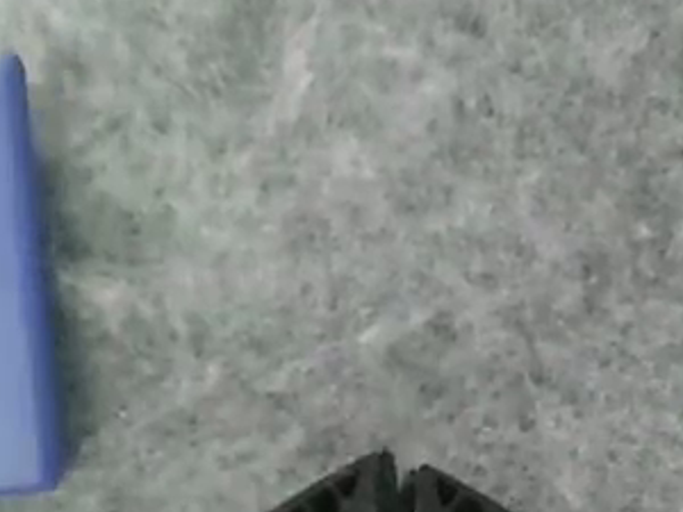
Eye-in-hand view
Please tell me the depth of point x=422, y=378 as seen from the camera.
0.129 m
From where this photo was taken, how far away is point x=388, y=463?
0.125 m
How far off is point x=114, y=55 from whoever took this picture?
0.128 m
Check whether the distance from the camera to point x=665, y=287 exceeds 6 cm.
Yep
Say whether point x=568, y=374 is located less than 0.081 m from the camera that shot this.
Nope
